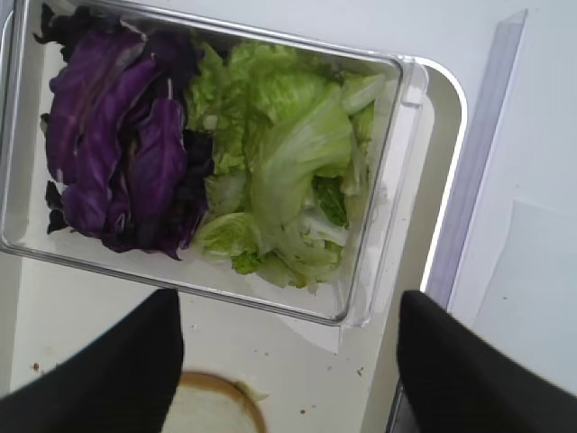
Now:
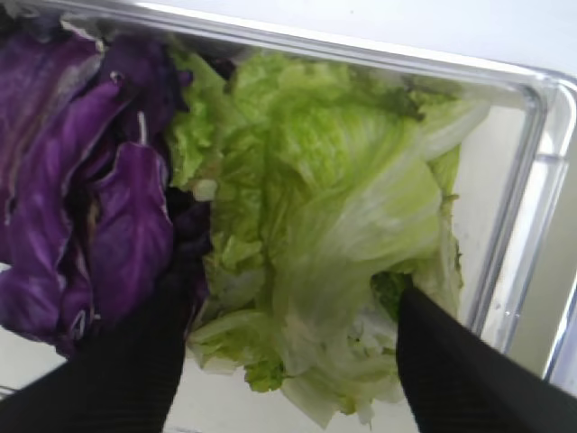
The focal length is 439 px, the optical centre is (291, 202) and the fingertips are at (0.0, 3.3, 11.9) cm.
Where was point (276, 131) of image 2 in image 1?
[254, 89]
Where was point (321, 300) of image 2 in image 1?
[279, 189]
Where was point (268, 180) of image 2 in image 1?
[248, 119]
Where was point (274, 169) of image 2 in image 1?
[252, 112]
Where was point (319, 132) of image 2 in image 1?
[281, 91]
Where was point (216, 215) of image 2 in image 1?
[216, 139]
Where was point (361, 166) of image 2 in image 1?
[304, 109]
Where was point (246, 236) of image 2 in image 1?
[235, 153]
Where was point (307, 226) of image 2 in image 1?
[271, 143]
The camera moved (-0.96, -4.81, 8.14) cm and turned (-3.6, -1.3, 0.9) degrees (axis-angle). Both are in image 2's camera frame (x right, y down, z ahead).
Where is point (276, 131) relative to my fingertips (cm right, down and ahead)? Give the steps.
Match in image 1: (254, 89)
Lens distortion: small
With the camera's turn undone = (254, 89) rotated by (3.6, 1.3, -0.9) degrees = (261, 60)
Shift in y = 60 − 131 = -71 px
Pixels from centre = 60 − 202 = -142 px
Depth = (focal length × move down − pixels from centre × move ahead) ÷ shift = (439 × (-4.81) − (-142) × 8.14) ÷ (-71) = (-2111.59 − (-1155.88)) ÷ (-71) = -955.71 ÷ (-71) = 13.5 cm
Right of the camera = (x − centre x) × depth ÷ focal length = (276 − 291) × 13.5 ÷ 439 = -0.5 cm
Down from the camera = (y − centre y) × depth ÷ focal length = (131 − 202) × 13.5 ÷ 439 = -2.2 cm
From the fingertips = (right, down, depth) − fingertips = (-0.5, -2.2, 13.5) − (0.0, 3.3, 11.9) = (-0.5, -5.5, 1.6) cm
Between the fingers? no
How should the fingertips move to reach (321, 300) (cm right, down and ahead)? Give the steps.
Match in image 1: (279, 189)
Lens distortion: small
With the camera's turn undone = (279, 189) rotated by (3.6, 1.3, -0.9) degrees = (289, 161)
Shift in y = 161 − 300 = -139 px
Pixels from centre = 161 − 202 = -41 px
Depth = (focal length × move down − pixels from centre × move ahead) ÷ shift = (439 × (-4.81) − (-41) × 8.14) ÷ (-139) = (-2111.59 − (-333.74)) ÷ (-139) = -1777.85 ÷ (-139) = 12.8 cm
Right of the camera = (x − centre x) × depth ÷ focal length = (321 − 291) × 12.8 ÷ 439 = 0.9 cm
Down from the camera = (y − centre y) × depth ÷ focal length = (300 − 202) × 12.8 ÷ 439 = 2.9 cm
From the fingertips = (right, down, depth) − fingertips = (0.9, 2.9, 12.8) − (0.0, 3.3, 11.9) = (0.9, -0.4, 0.9) cm
Between the fingers? maybe
